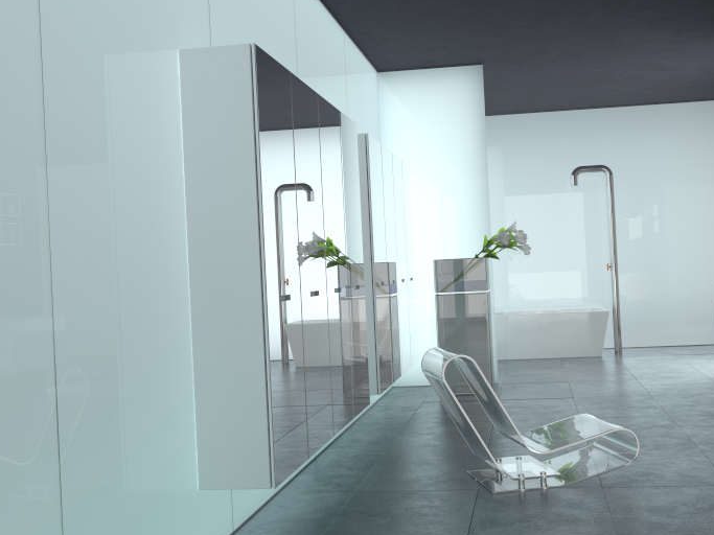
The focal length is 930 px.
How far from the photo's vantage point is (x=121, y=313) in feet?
12.9

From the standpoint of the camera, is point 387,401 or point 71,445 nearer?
point 71,445

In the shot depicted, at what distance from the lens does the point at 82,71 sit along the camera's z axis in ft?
12.1

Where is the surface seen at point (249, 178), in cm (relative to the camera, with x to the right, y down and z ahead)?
(-53, -44, 464)

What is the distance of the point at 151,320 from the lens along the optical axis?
4226 millimetres

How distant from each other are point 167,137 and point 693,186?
1134 cm

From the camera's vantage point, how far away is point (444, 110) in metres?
10.9

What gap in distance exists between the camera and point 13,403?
311cm

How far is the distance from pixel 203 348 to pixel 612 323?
35.2ft

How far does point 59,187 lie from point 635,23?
731 cm

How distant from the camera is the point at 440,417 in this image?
28.5 feet

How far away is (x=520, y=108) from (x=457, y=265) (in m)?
4.87

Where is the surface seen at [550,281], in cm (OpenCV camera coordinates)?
(305, 22, 1447)

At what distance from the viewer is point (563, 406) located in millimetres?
8888

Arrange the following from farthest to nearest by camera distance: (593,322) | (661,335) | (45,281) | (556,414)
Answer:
(661,335)
(593,322)
(556,414)
(45,281)

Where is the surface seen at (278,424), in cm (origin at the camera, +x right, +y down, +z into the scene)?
(-39, 80, 473)

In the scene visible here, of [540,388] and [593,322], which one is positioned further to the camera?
[593,322]

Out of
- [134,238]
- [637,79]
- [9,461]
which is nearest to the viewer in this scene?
[9,461]

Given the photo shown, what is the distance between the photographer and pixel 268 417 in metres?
4.64

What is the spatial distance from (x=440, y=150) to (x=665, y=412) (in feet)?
13.8

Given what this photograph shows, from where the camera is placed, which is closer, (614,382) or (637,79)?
(614,382)

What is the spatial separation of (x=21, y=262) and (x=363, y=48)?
7.21 meters

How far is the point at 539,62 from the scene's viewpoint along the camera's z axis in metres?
10.9
